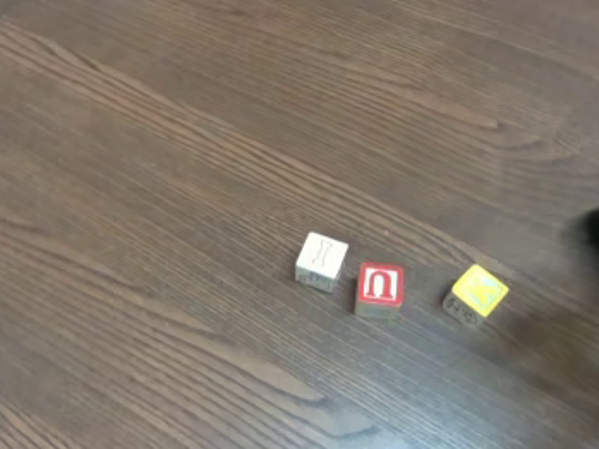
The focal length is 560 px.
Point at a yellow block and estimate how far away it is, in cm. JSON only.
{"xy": [477, 288], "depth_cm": 38.6}
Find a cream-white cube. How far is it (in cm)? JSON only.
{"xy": [318, 268], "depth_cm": 39.6}
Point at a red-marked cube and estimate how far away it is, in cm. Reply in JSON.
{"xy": [378, 300], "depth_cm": 38.6}
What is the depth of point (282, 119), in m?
0.481
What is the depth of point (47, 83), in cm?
50.3
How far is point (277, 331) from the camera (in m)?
0.411
